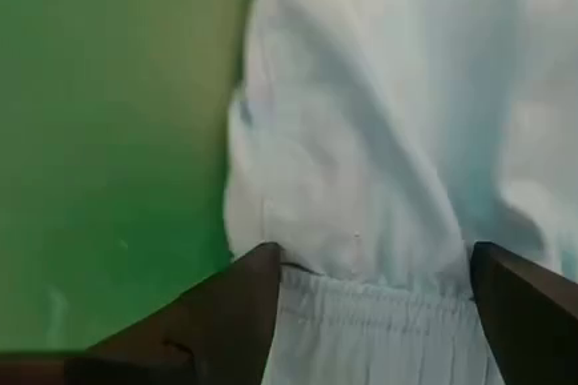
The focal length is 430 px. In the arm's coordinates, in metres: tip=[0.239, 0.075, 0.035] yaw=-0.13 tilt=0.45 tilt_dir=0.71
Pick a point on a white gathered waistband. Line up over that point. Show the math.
White gathered waistband: at (368, 351)
Spot straight below the gripper: (381, 266)
Error right in the image ≈ -0.003 m
Error up in the image ≈ -0.022 m
Image right, in the arm's axes = (cos(yaw), sin(yaw)) = (cos(-0.13), sin(-0.13)) = (0.992, -0.130)
Image up, in the arm's axes = (-sin(yaw), cos(yaw)) = (0.130, 0.992)
Move = error right × image right + error up × image up = -0.003 × (0.992, -0.130) + (-0.022) × (0.130, 0.992) = (-0.006, -0.021) m
New position = tip + move = (0.239, 0.075) + (-0.006, -0.021) = (0.233, 0.054) m
Length of the move = √((-0.006)² + (-0.021)²) = 0.022 m
Lined up before moving (within 0.02 m)? 0.022 ≥ 0.02, so no
